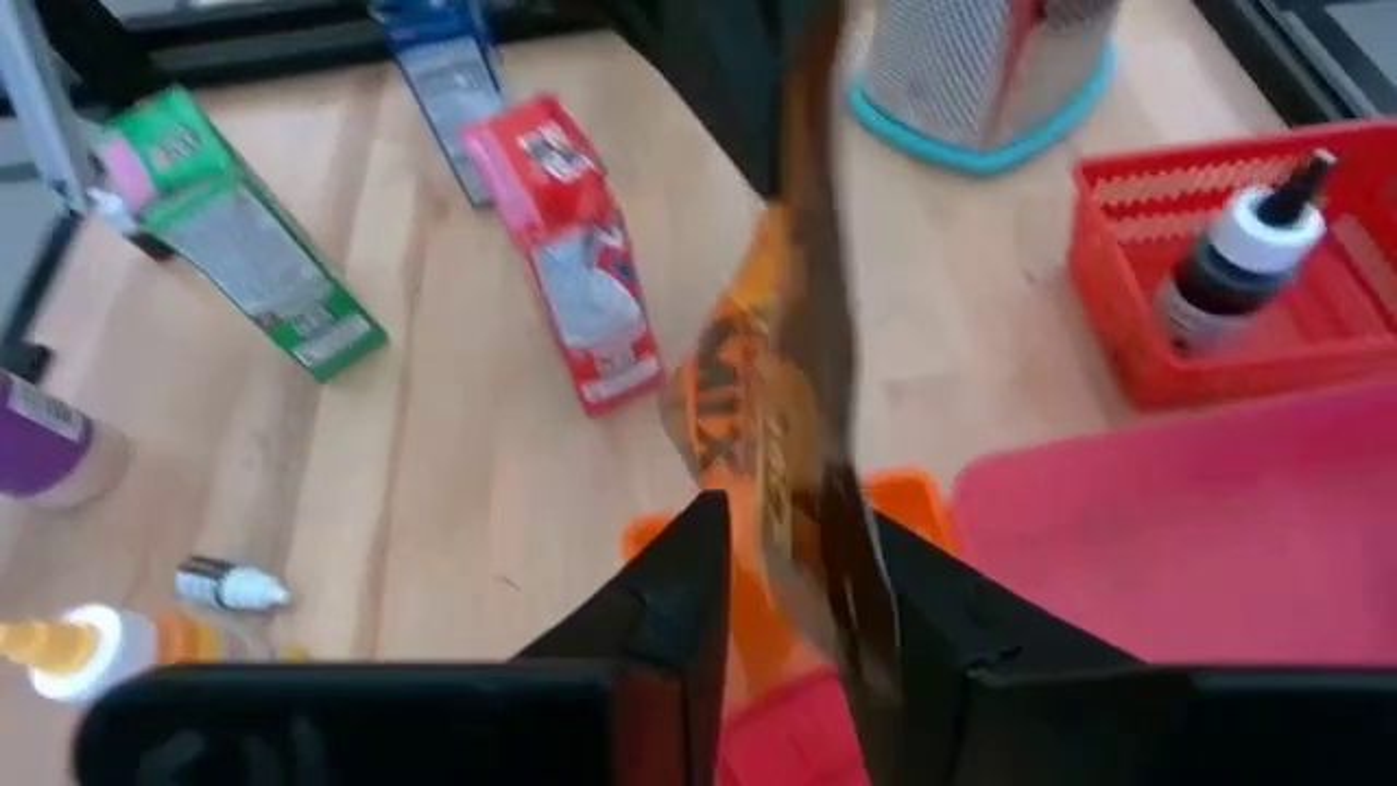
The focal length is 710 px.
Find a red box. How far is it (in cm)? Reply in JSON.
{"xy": [572, 249], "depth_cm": 25.2}
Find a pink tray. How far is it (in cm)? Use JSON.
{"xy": [1181, 514], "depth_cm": 28.8}
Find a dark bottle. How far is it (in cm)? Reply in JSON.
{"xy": [1245, 249], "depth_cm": 24.3}
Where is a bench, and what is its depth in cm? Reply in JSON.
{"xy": [483, 492], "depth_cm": 32.5}
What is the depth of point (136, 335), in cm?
39.3
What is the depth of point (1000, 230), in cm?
37.0
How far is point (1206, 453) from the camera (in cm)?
26.9
